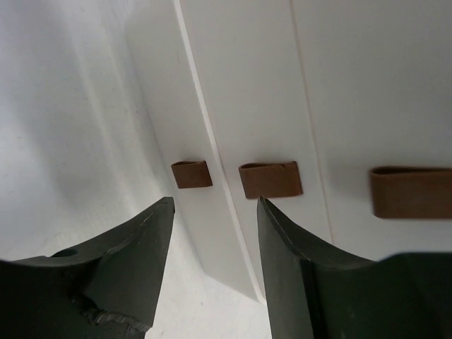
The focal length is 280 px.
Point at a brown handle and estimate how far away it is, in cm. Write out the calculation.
Position in the image: (405, 192)
Opposite edges: (410, 167), (410, 218)
Apparent size = 218 - 167 = 51 px
Physical size: about 2.1 cm
Distance from the camera = focal length * physical size / apparent size = 280 * 2.1 / 51 = 11.5 cm
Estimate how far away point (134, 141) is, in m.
0.233
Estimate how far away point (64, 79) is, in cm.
19.6
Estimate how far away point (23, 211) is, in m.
0.183
